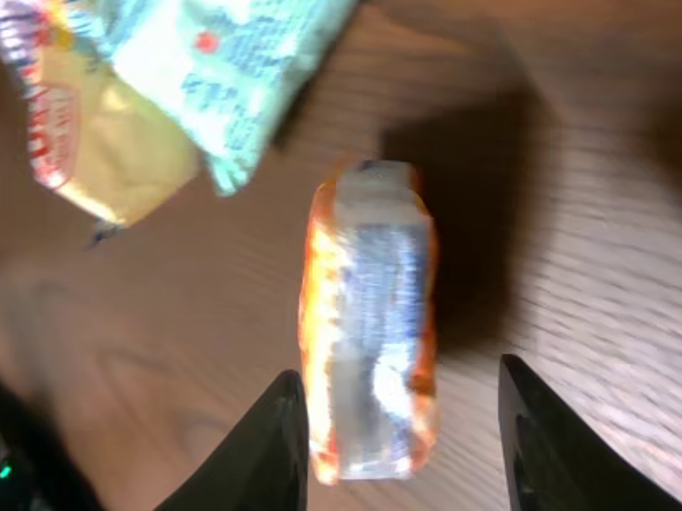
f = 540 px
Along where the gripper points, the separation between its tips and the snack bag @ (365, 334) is 2.0 cm.
